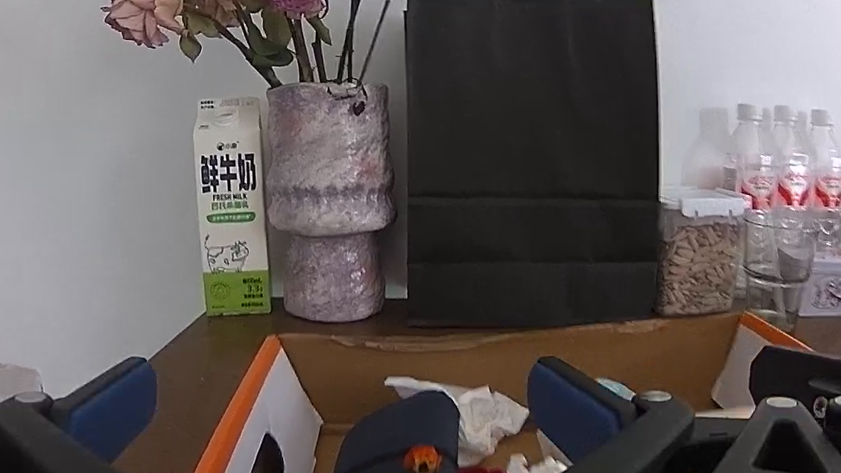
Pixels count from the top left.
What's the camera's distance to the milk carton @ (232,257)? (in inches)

roughly 24.4 in

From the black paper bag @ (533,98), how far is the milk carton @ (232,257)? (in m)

roughly 0.351 m

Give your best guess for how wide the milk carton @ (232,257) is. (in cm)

roughly 7.1 cm

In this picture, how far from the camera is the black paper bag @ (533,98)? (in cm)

roughly 53.7 cm

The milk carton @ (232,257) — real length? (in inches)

roughly 9.3 in

